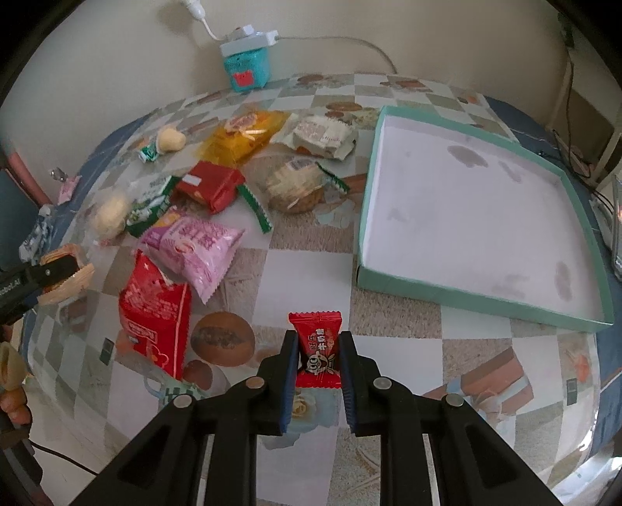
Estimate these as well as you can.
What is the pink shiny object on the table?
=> It is a pink wrapped snack packet.
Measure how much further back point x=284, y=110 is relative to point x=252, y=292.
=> About 12.4 centimetres
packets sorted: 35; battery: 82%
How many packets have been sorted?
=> 35 packets
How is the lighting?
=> Fairly soft indoor light, with dark corners.
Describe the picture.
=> A gripper is at a small red packet on a checkered tabletop, with assorted wrapped snacks and a shallow green-rimmed tray nearby.
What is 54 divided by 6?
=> 54 divided by 6 is 9.
